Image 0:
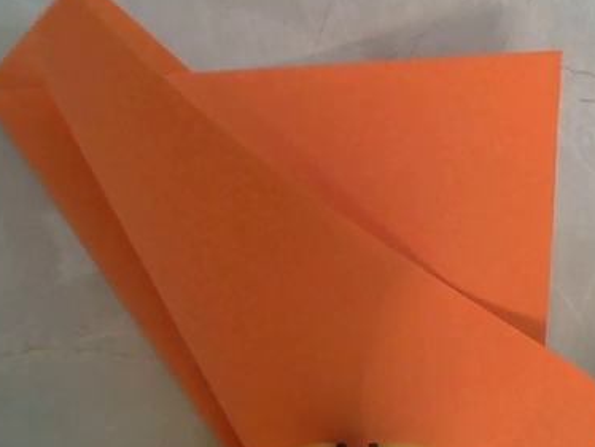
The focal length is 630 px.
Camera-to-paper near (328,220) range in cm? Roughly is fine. Approximately 8 cm
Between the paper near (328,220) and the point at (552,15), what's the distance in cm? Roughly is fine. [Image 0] Approximately 6 cm
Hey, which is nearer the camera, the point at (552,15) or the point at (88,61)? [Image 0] The point at (88,61)
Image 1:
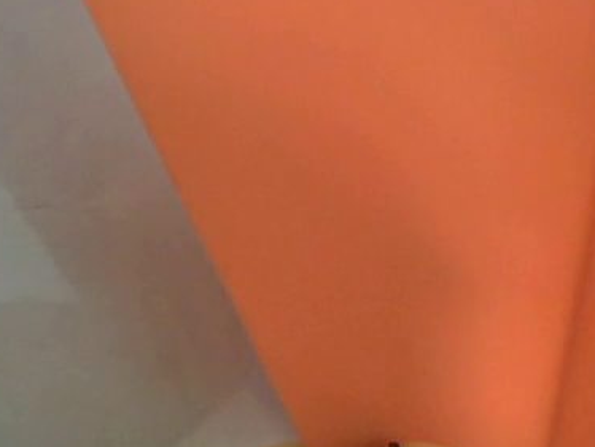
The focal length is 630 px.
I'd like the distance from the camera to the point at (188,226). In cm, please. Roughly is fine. Approximately 10 cm
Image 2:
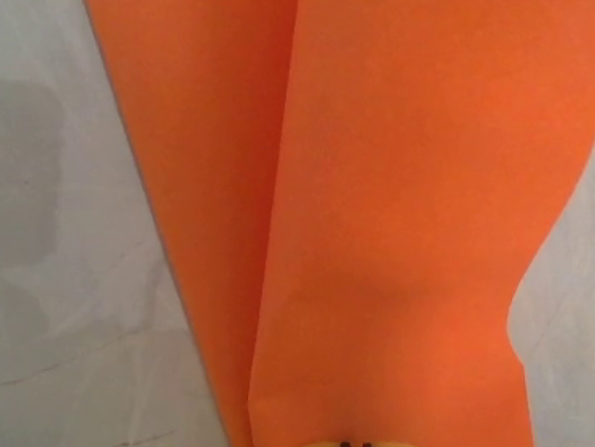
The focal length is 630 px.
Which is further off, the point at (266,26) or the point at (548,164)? The point at (548,164)
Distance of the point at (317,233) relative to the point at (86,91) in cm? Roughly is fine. Approximately 3 cm
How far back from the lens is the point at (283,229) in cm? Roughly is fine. Approximately 9 cm
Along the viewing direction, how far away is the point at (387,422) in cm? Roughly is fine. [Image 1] Approximately 10 cm
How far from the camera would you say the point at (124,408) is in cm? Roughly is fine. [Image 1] Approximately 10 cm
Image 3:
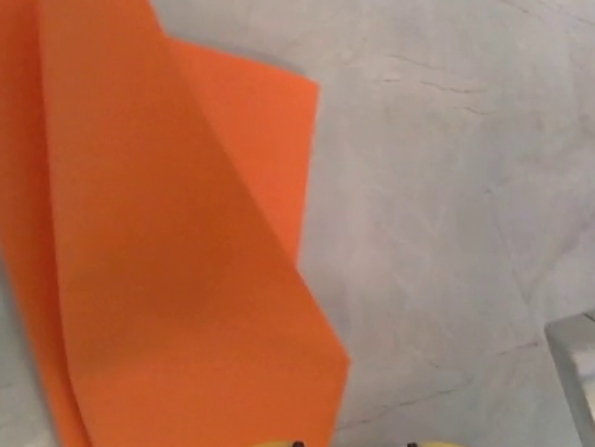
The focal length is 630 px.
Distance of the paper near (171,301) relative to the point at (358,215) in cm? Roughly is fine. Approximately 6 cm
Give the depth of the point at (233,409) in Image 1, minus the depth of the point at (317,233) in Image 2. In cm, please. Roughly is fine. 2 cm
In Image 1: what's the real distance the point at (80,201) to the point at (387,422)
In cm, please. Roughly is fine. Approximately 6 cm
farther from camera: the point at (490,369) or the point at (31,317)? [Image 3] The point at (490,369)
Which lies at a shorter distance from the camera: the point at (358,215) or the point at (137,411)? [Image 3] The point at (137,411)
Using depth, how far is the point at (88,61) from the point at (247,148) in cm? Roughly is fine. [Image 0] Approximately 2 cm
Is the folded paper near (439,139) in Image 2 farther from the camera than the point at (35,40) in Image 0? Yep
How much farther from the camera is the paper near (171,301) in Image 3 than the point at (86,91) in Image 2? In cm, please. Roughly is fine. 5 cm
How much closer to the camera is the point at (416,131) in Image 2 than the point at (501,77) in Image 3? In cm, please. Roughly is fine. 10 cm
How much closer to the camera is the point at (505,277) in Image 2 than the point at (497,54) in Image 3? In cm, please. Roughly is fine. 9 cm
